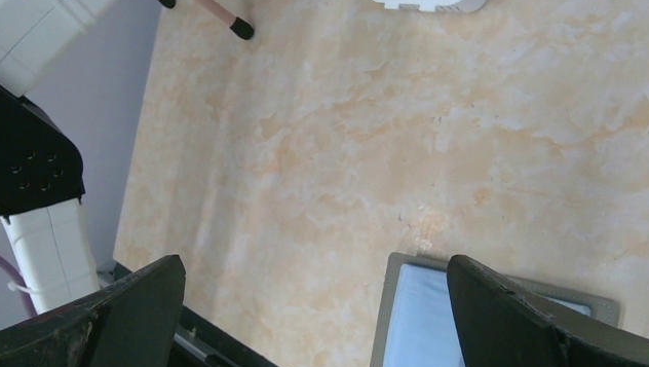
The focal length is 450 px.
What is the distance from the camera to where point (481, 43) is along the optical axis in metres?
0.354

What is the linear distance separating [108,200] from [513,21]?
67.7cm

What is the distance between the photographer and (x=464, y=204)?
0.343 metres

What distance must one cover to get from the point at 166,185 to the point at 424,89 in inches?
16.13

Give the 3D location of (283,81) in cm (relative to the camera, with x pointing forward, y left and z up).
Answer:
(50.3, 4.5, 11.3)

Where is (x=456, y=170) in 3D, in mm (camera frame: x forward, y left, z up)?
(352, -105, 10)

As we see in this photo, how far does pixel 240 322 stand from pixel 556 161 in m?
0.359

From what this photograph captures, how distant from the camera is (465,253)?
336 millimetres

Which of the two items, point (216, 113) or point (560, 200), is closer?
point (560, 200)

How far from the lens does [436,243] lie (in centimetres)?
35.3

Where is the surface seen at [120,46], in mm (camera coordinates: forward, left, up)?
(732, 332, 222)

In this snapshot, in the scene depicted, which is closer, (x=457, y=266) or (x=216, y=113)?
(x=457, y=266)

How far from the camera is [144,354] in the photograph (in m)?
0.112

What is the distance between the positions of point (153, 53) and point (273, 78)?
309mm

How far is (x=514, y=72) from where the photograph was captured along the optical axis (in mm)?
333

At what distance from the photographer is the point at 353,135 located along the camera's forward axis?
1.398ft

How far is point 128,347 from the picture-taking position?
0.340 feet

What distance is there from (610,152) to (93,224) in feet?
2.432

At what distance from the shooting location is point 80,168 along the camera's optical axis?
0.344 metres

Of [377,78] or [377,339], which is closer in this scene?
[377,339]

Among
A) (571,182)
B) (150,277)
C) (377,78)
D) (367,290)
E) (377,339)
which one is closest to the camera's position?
(150,277)

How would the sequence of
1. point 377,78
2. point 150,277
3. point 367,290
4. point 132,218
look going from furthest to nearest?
1. point 132,218
2. point 377,78
3. point 367,290
4. point 150,277

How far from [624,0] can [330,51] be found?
0.843ft
